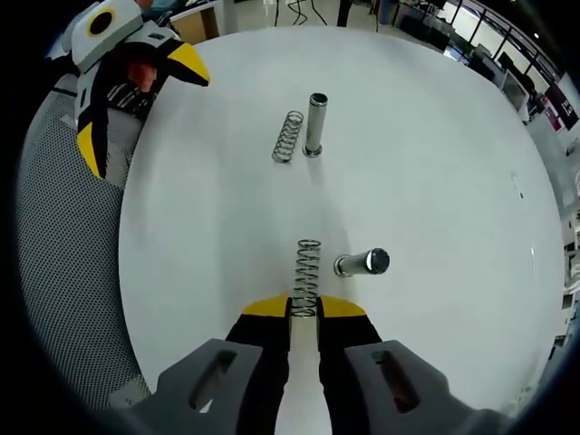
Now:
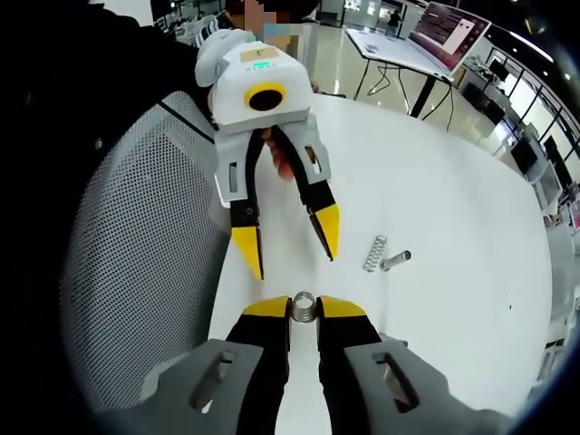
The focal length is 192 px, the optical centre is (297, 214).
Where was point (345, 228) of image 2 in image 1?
[242, 124]
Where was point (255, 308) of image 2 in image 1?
on the gripper
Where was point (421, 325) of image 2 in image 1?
[413, 229]
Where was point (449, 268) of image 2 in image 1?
[421, 143]
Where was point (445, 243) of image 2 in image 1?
[401, 115]
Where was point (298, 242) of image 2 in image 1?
[185, 161]
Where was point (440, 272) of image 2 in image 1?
[410, 148]
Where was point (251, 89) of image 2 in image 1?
moved
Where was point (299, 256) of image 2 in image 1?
[186, 175]
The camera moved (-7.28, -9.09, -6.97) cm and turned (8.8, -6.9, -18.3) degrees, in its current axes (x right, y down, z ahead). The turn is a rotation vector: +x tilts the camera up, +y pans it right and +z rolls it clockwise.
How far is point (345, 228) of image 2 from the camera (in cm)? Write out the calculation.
In image 1: (242, 124)
Lens distortion: too large to triangulate
Depth by eye ~ 25.7 cm
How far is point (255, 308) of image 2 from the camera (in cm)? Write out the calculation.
In image 1: it moves with the camera, so can't triangulate
Depth by eye ~ 9.2 cm
